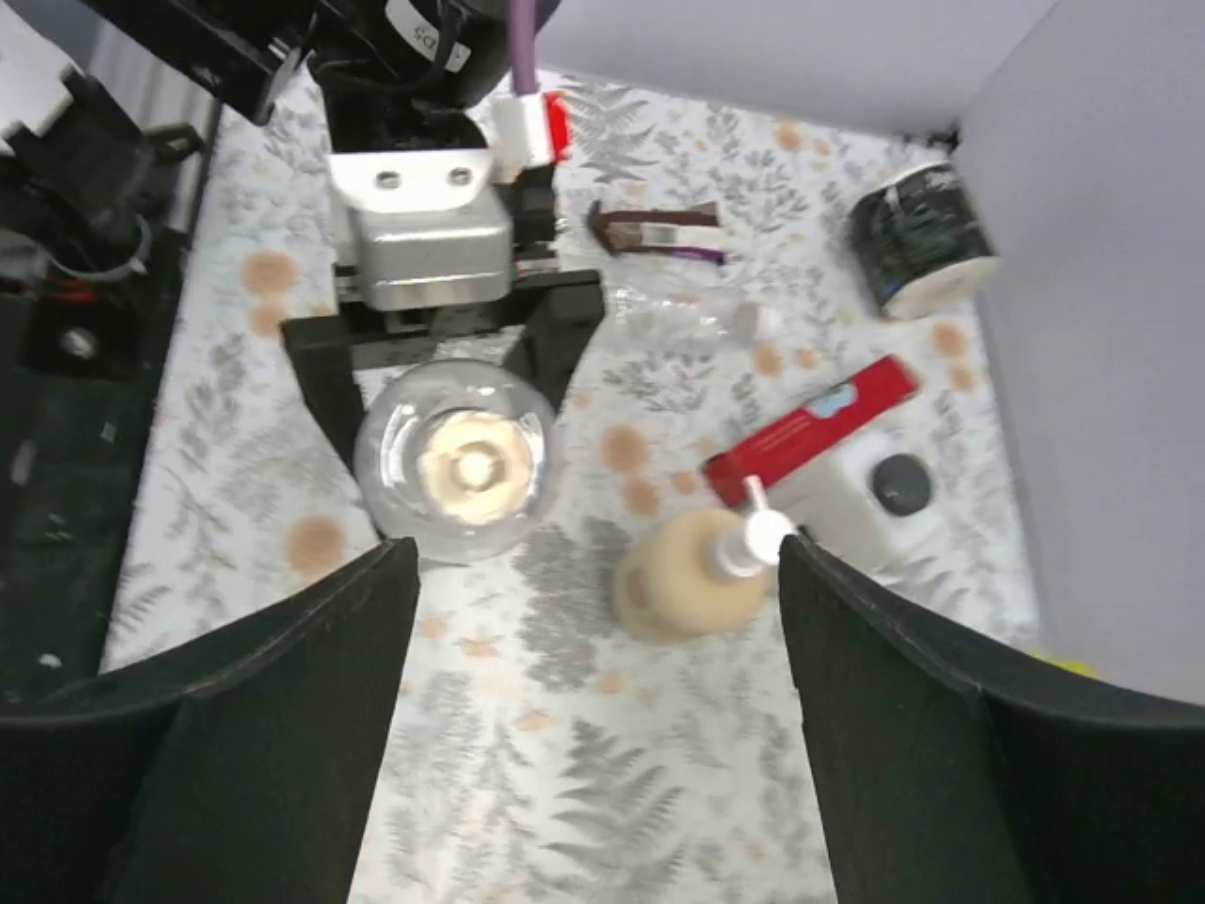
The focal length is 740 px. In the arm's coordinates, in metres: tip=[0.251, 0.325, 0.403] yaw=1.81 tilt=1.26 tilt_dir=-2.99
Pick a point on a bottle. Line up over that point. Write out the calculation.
Bottle: at (697, 579)
Going straight down, the gripper lands at: (447, 693)
Offset right in the picture: about 0.128 m
Offset up in the picture: about 0.058 m
Picture right, in the arm's axes = (cos(yaw), sin(yaw)) = (cos(1.81), sin(1.81)) = (-0.237, 0.972)
Picture up, in the arm's axes = (-sin(yaw), cos(yaw)) = (-0.972, -0.237)
Move = offset right * picture right + offset up * picture up = 0.128 * (-0.237, 0.972) + 0.058 * (-0.972, -0.237) = (-0.087, 0.111) m
Goal = tip + move = (0.251, 0.325) + (-0.087, 0.111) = (0.164, 0.436) m
Distance to move = sqrt((-0.087)^2 + 0.111^2) = 0.141 m
Lined up before moving (within 0.02 m)? 0.141 >= 0.02, so no
